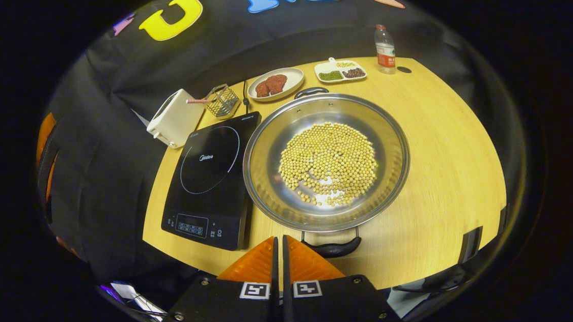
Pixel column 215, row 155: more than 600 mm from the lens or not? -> No
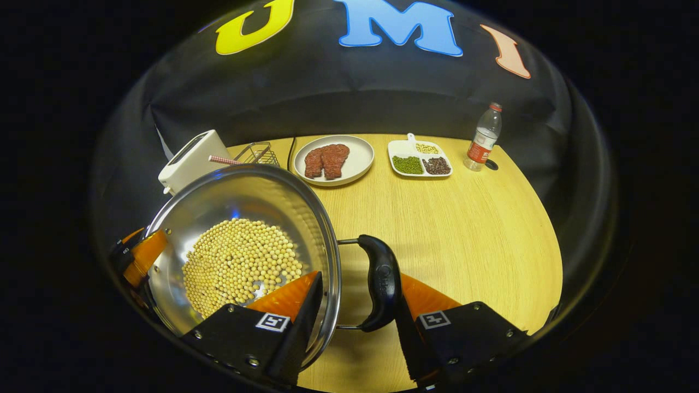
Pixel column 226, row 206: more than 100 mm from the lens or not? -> Yes
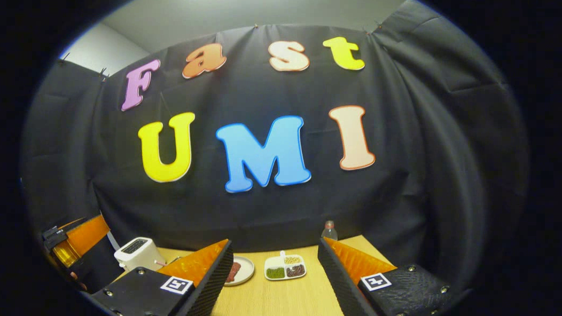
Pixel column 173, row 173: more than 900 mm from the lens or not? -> No
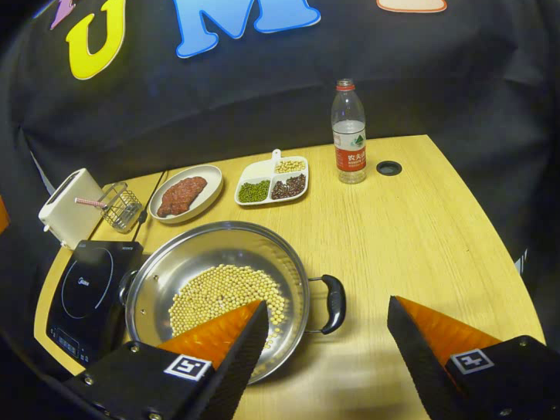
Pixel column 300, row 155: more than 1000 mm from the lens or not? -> No
